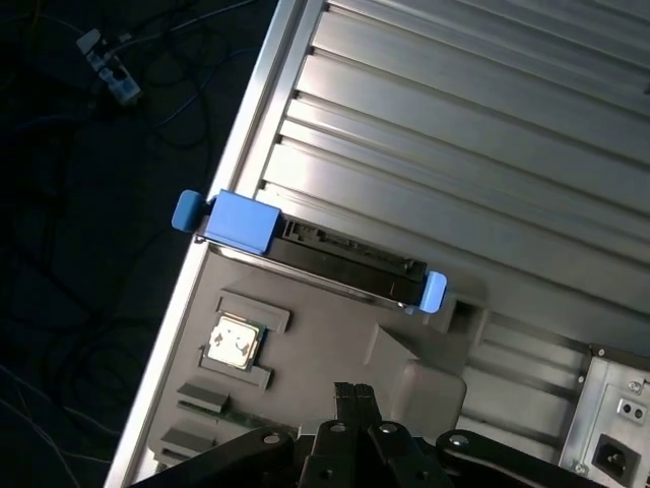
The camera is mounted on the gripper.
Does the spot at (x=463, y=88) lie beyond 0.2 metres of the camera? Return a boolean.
True
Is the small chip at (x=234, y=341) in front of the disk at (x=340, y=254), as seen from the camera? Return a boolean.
False
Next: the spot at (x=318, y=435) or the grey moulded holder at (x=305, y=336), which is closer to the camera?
The spot at (x=318, y=435).
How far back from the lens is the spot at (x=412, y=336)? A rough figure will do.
0.32 metres.
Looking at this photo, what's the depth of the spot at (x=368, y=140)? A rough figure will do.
0.33 metres.
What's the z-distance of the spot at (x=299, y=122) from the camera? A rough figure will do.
0.33 metres.
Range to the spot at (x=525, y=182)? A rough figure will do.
0.33 metres.
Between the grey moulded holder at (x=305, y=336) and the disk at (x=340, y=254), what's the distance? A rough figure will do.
0.16 metres.
